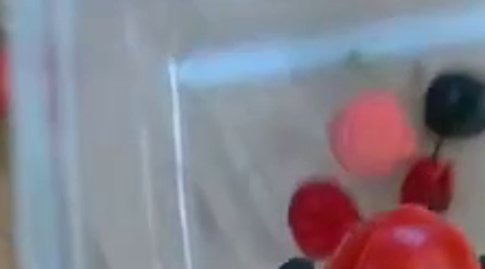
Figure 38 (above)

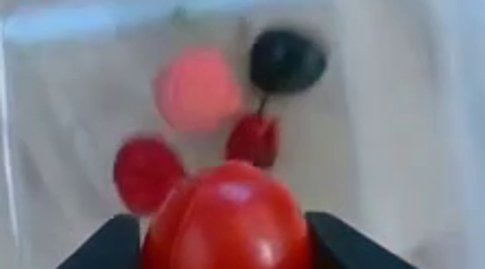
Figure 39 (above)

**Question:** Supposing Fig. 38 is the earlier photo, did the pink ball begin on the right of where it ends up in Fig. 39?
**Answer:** yes

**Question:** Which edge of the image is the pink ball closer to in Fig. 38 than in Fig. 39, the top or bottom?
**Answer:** bottom

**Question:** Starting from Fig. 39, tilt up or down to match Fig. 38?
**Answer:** up

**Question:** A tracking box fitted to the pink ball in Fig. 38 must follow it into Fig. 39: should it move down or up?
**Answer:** up

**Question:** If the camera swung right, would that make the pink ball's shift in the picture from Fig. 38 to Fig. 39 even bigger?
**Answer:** yes

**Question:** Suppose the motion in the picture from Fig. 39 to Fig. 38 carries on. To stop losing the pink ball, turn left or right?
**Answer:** right

